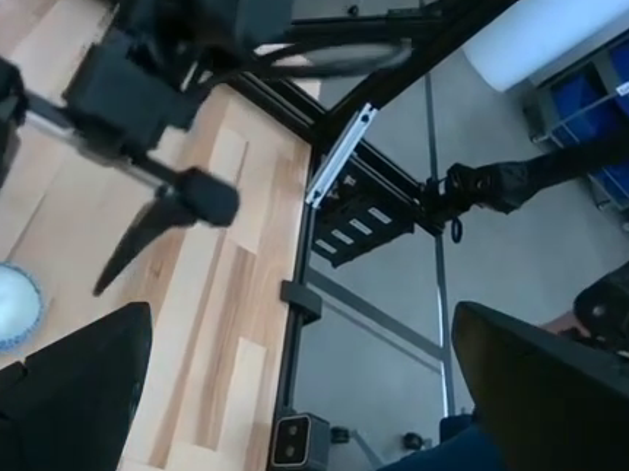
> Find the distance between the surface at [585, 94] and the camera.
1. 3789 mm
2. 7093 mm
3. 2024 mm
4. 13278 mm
1.
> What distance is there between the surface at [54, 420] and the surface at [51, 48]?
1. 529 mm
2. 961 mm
1.
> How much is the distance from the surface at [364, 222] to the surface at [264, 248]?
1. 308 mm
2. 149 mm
1.
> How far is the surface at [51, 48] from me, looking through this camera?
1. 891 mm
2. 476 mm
2.
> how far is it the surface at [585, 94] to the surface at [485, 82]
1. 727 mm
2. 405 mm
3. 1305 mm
1.
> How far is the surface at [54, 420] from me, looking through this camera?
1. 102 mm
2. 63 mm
2.
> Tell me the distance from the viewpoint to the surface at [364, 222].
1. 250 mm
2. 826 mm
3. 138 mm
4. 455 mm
2.
